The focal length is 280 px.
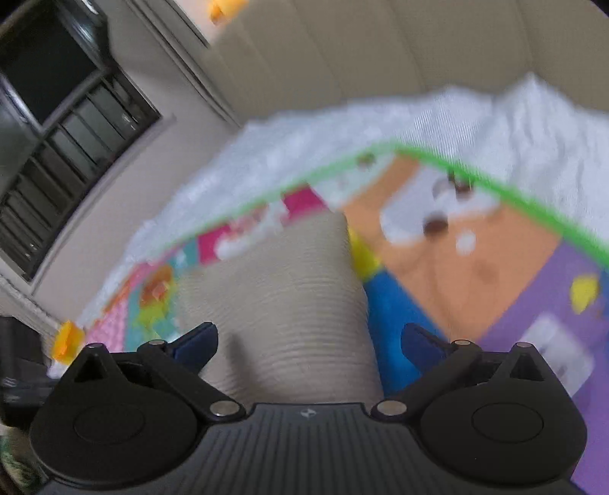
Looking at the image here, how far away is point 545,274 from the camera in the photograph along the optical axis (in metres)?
0.132

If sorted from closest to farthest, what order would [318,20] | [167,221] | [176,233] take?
[318,20], [176,233], [167,221]

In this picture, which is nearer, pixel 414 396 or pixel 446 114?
pixel 414 396

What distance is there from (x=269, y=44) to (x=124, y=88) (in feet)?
4.714

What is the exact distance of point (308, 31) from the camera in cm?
40.8

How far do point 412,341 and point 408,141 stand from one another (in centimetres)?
27.6

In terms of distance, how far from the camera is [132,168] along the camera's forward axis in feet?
4.597

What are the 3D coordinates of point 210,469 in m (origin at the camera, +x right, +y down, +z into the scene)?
(-0.018, 0.038, 0.038)

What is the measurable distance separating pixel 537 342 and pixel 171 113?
6.122ft

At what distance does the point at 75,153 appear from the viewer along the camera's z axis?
1246mm

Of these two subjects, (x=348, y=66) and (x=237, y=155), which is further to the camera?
(x=237, y=155)

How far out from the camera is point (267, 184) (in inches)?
17.56

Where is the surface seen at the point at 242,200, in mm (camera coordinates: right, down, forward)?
(-110, -96, 456)

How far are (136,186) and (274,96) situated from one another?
48.36 inches

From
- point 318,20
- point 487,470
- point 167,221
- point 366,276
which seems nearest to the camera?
point 487,470

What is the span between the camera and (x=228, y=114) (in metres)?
1.505

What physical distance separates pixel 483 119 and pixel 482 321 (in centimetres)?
25.1

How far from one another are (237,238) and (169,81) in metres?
1.611

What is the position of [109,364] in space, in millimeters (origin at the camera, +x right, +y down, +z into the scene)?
(-60, 32, 65)

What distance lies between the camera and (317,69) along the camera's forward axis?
1.582 ft

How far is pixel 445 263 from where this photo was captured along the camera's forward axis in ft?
0.610

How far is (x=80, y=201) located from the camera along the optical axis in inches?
50.86

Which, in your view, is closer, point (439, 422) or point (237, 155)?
point (439, 422)
